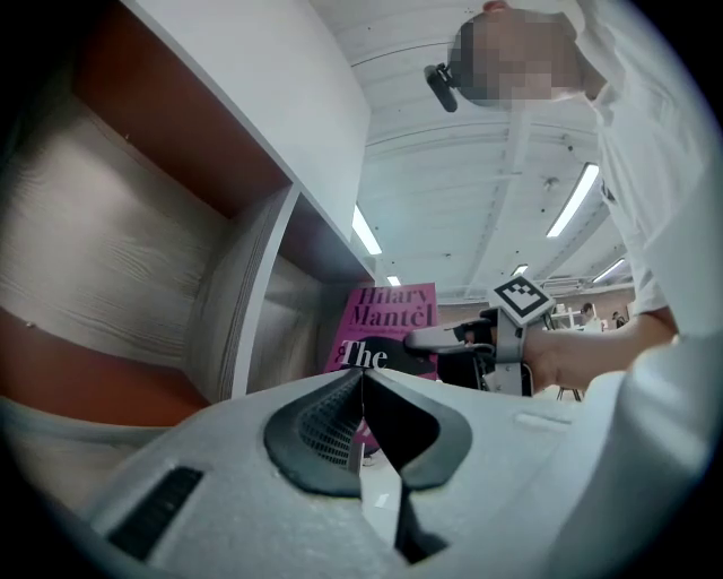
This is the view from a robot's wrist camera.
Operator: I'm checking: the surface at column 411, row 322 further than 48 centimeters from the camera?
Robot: no
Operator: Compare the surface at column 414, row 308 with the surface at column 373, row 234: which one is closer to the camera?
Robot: surface at column 414, row 308
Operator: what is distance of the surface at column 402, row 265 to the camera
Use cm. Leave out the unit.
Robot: 360.3
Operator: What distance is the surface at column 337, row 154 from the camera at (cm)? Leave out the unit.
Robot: 50.7
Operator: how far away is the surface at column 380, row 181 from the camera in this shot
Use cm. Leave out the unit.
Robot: 179.5
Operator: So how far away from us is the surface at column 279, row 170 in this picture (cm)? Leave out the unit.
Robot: 13.3
